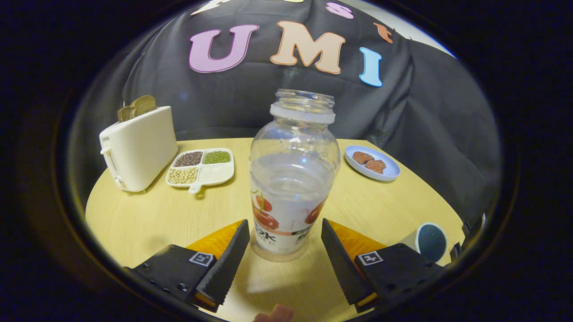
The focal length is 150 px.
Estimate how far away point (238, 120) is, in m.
0.555
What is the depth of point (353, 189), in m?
0.313
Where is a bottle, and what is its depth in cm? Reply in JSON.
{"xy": [295, 150], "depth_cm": 8.3}
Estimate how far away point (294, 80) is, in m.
0.518
